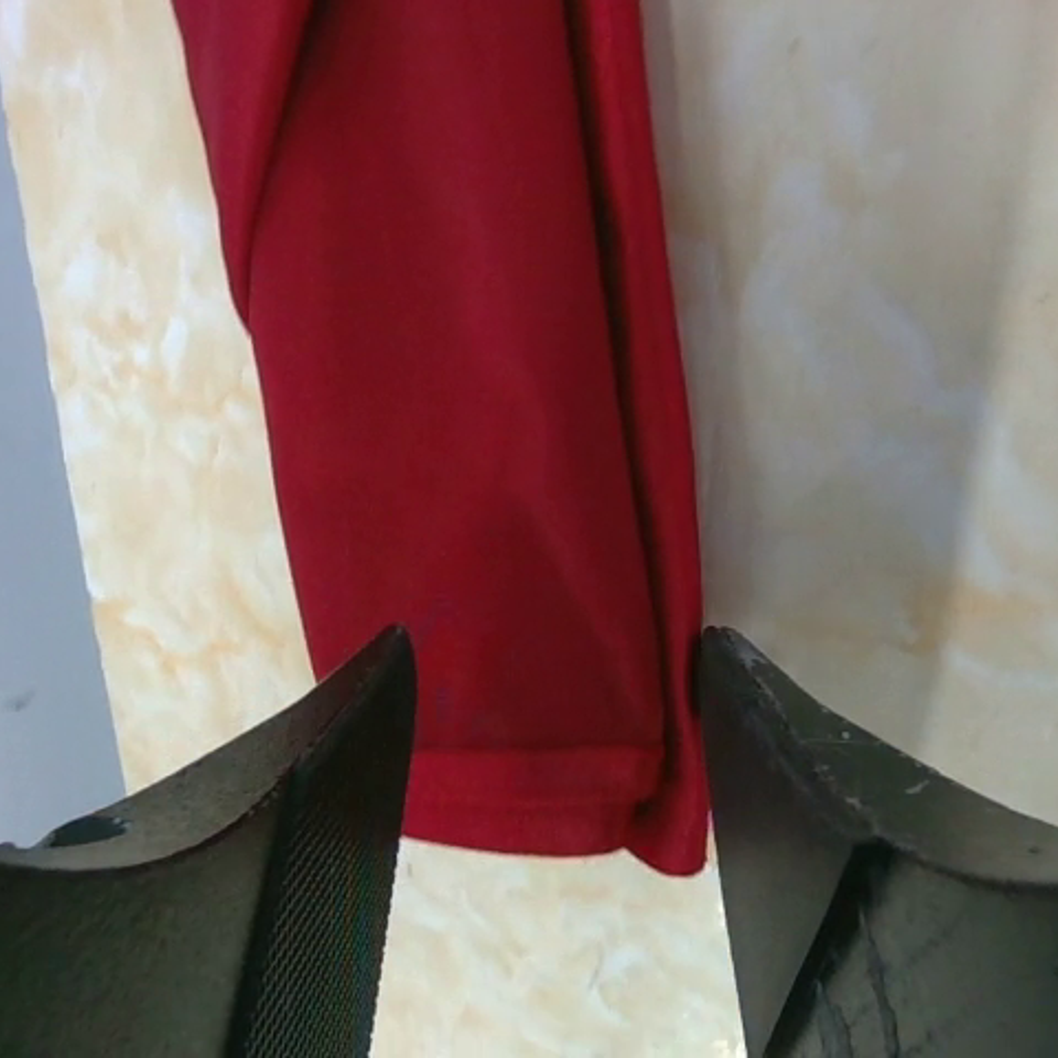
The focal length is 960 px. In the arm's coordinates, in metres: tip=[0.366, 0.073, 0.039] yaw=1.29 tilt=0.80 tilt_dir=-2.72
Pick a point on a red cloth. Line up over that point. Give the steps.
Red cloth: pixel (428, 126)
Spot straight below the gripper: (581, 638)
Gap right in the picture ≈ -0.026 m
Gap up in the picture ≈ 0.078 m
Picture right, in the arm's axes = (cos(yaw), sin(yaw)) = (cos(1.29), sin(1.29)) = (0.277, 0.961)
Picture up, in the arm's axes = (-sin(yaw), cos(yaw)) = (-0.961, 0.277)
Move = gap right * picture right + gap up * picture up = -0.026 * (0.277, 0.961) + 0.078 * (-0.961, 0.277) = (-0.082, -0.003) m
New position = tip + move = (0.366, 0.073) + (-0.082, -0.003) = (0.284, 0.070) m
Distance to move = sqrt((-0.082)^2 + (-0.003)^2) = 0.082 m
Already lined up (within 0.02 m)? 0.082 >= 0.02, so no
